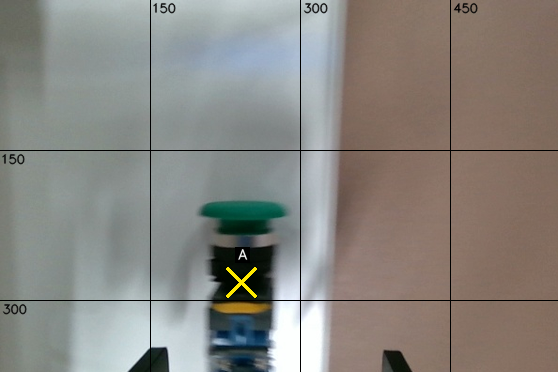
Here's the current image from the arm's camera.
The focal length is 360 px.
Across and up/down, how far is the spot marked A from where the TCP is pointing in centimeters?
1.6 cm to the left and 3.6 cm up
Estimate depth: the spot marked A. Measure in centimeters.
15.9 cm
